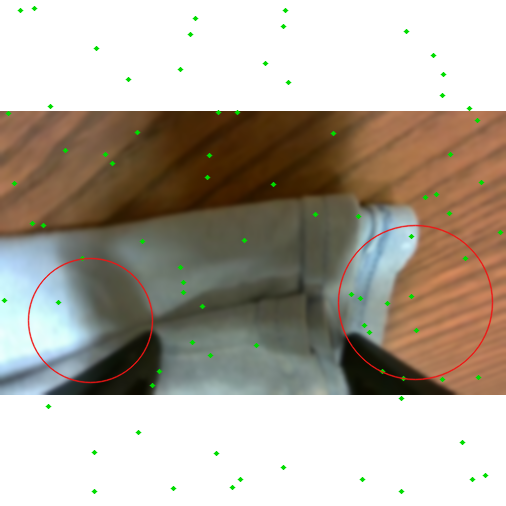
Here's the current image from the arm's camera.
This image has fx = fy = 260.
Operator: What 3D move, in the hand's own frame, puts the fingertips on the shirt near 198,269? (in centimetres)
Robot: 2 cm to the left / 3 cm up / 0 cm forward
